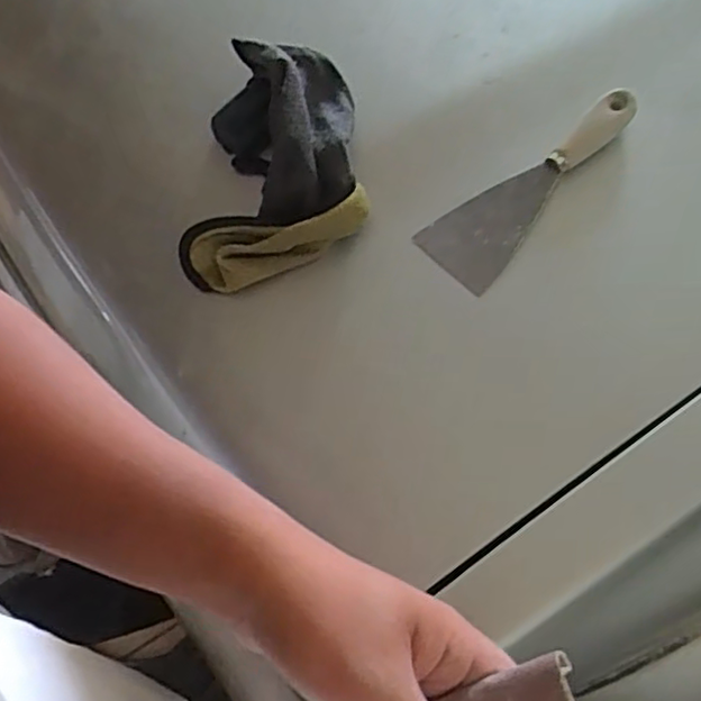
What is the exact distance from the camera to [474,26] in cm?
60.4

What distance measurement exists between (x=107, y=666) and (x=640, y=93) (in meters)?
0.625

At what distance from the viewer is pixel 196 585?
11.69 inches

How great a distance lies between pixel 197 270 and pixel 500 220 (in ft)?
0.781

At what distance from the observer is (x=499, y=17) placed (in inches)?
23.69

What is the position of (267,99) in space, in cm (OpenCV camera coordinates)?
(-6.7, -20.4, 57.9)

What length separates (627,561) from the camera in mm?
451

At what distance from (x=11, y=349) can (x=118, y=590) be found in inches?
30.38

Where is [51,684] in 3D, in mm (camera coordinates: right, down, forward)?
(-204, 228, 487)

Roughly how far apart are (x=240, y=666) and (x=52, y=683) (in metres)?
0.283

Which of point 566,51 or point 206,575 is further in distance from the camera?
point 566,51

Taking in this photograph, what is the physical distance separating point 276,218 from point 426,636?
0.347m

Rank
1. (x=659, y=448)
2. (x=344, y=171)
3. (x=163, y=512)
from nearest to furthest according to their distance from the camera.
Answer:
(x=163, y=512) → (x=659, y=448) → (x=344, y=171)

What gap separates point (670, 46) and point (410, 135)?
21.8cm

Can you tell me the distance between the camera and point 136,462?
30.4cm

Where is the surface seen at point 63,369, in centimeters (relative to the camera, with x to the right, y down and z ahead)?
(-12.9, 0.8, 32.1)

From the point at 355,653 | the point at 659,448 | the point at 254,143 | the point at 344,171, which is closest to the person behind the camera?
the point at 355,653

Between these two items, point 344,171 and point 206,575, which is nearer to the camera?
point 206,575

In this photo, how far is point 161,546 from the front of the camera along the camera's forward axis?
0.299m

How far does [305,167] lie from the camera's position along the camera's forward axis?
0.535 metres

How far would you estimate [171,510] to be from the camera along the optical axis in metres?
0.298

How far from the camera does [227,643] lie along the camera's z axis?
2.476 ft

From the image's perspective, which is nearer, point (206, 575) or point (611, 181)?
point (206, 575)
